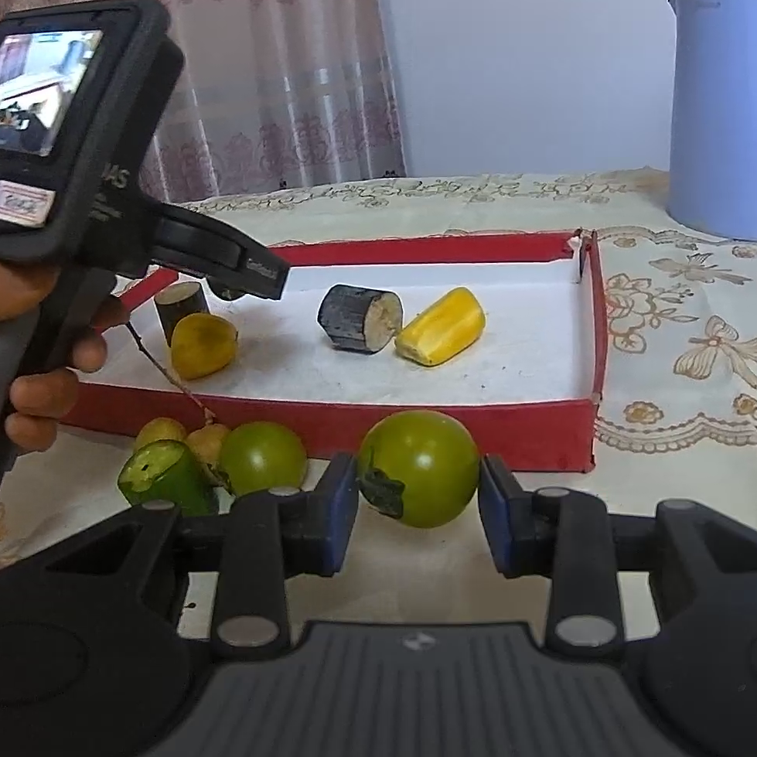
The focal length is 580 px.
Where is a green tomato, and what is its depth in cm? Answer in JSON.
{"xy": [419, 458], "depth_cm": 13.4}
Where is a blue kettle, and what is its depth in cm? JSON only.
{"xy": [750, 151], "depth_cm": 40.8}
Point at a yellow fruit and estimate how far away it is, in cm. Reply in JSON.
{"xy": [204, 339], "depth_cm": 32.3}
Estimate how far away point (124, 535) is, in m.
0.075
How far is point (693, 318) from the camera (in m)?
0.318
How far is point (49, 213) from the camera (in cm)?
13.7
